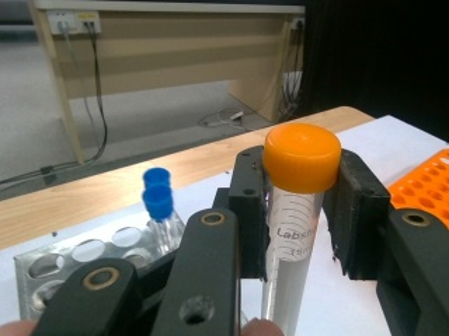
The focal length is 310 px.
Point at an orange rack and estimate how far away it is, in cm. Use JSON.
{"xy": [446, 182], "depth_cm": 36.7}
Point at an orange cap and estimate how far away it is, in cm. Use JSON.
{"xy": [291, 153], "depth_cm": 8.7}
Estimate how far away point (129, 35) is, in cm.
131.1
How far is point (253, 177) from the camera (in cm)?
9.0
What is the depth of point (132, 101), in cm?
211.1
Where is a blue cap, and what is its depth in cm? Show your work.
Pixel: (157, 195)
Edges: (157, 185), (157, 219)
Span in pixels = 219 - 185 = 34 px
Actual span: about 1.9 cm
Depth = focal length * actual span / span in pixels = 310 * 1.9 / 34 = 17.3 cm
